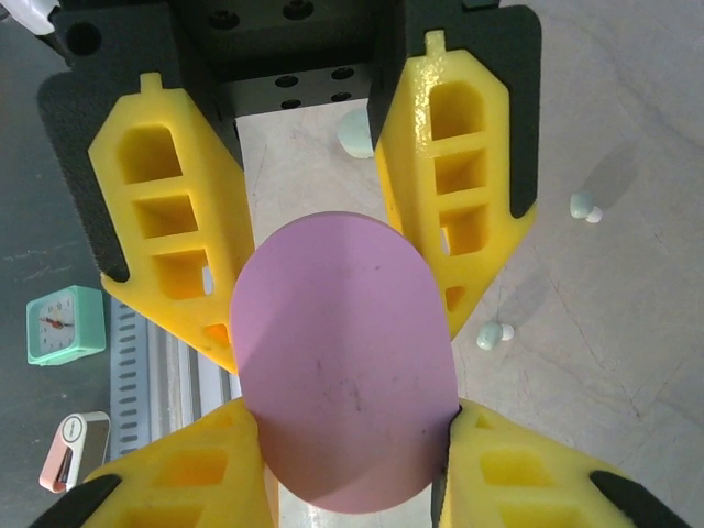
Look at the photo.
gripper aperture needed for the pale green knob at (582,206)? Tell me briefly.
Approximately 0.8 inches.

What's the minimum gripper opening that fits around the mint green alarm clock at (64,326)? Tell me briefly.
It's about 2.7 inches across.

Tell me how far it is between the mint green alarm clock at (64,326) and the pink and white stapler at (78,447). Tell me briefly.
Approximately 4.2 inches.

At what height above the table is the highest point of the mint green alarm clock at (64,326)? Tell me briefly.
It reaches 1.2 inches.

